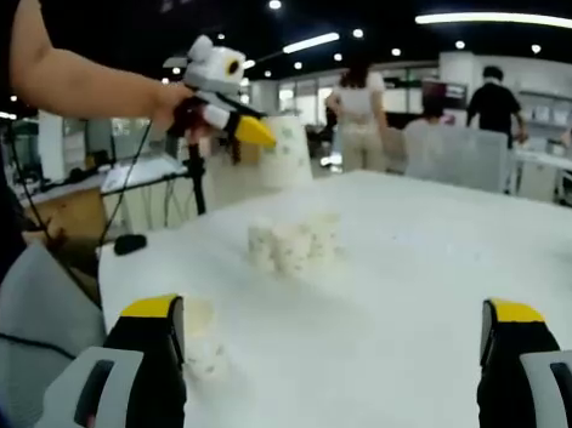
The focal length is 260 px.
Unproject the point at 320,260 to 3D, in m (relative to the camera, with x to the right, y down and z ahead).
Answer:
(0.062, 0.087, 0.473)

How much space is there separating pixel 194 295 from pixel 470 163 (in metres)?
1.11

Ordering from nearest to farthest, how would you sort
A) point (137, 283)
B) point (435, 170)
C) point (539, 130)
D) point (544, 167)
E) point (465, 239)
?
point (137, 283)
point (465, 239)
point (435, 170)
point (544, 167)
point (539, 130)

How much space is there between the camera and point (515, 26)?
2.02 meters

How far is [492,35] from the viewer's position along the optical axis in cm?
263.6

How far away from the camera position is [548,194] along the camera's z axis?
151.5cm

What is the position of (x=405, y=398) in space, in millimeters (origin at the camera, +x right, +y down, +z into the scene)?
(114, 204, 202)

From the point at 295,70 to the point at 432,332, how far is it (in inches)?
224.57

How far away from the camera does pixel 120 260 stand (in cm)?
51.5

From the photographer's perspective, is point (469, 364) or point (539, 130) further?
point (539, 130)

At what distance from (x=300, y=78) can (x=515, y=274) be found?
5.59 metres

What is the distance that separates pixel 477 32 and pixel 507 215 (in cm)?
467.3

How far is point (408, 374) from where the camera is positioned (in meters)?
0.23

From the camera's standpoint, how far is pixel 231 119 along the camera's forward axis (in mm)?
282

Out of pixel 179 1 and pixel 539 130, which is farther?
pixel 539 130

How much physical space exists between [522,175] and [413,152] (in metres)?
1.83

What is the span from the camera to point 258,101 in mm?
5155

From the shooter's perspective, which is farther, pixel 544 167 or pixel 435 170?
pixel 544 167

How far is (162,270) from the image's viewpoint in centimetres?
48.2

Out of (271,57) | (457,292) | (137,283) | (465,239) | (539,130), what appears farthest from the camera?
(271,57)

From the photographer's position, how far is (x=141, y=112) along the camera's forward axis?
325 millimetres

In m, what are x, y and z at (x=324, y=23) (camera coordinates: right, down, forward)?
(0.522, -3.150, 3.385)

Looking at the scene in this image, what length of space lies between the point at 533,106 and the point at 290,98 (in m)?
4.95
